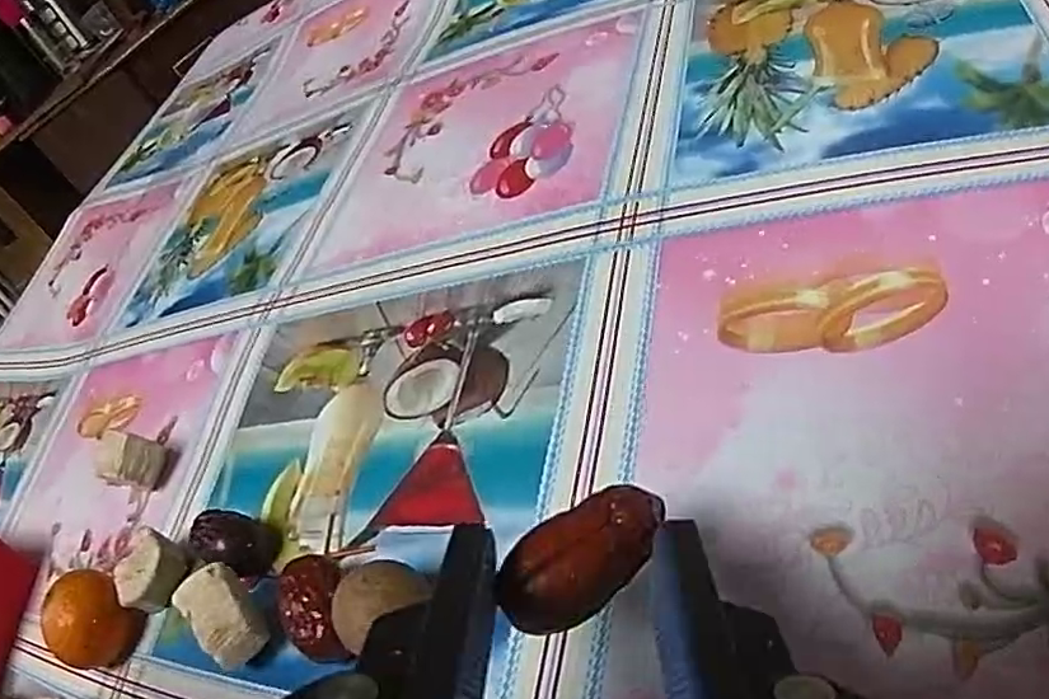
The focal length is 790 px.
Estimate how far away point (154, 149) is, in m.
0.49
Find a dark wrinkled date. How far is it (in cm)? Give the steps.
Location: (579, 556)
Edges: (545, 520), (617, 592)
Apparent size = sqrt((617 - 545)**2 + (592 - 520)**2) = 102 px
Actual size ~ 1.6 cm
Distance from the camera = focal length * actual size / apparent size = 790 * 1.6 / 102 = 12.4 cm
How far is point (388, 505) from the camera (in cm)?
19.4
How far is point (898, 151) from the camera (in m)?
0.19
